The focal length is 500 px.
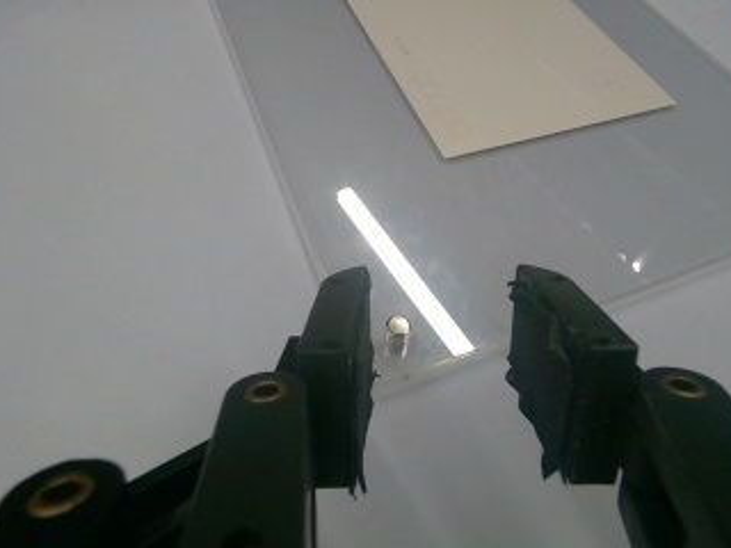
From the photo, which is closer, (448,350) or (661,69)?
(448,350)

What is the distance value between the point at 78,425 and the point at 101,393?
0.42 inches

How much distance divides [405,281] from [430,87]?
0.116 m

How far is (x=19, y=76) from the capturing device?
0.777 feet

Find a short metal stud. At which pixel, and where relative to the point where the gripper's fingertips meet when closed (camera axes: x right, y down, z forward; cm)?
[398,332], offset (-0.5, 1.3, 5.1)

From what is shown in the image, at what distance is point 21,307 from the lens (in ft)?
0.572

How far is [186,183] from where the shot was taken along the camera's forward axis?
207 millimetres

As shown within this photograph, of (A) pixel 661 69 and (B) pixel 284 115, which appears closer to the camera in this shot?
(B) pixel 284 115

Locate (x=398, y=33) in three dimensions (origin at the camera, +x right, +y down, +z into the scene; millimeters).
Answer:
(19, -132, 271)

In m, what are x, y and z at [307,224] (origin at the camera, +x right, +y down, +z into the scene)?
(-0.022, -0.019, 0.198)

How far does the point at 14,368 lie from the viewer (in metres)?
0.163

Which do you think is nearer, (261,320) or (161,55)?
(261,320)

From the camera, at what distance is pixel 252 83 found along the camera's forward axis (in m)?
0.243

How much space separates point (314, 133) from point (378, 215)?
5.4 cm

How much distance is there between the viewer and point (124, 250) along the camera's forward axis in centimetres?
18.9

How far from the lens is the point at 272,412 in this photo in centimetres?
6.6

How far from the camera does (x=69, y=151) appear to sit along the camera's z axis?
213mm

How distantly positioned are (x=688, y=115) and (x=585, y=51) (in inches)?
2.63
